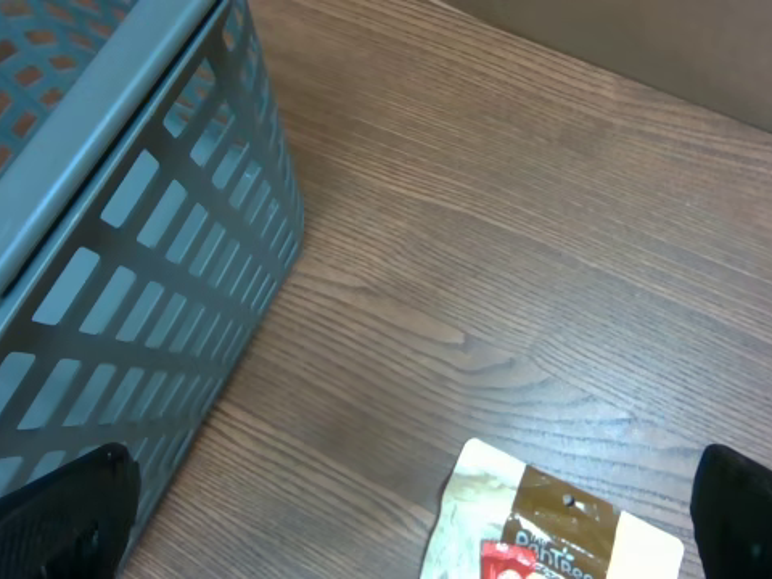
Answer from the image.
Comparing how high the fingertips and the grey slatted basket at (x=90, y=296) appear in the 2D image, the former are lower.
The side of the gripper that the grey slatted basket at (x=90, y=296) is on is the left.
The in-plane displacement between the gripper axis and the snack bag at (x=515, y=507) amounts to 3 inches right and 8 inches down.
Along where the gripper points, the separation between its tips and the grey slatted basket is 3 inches.
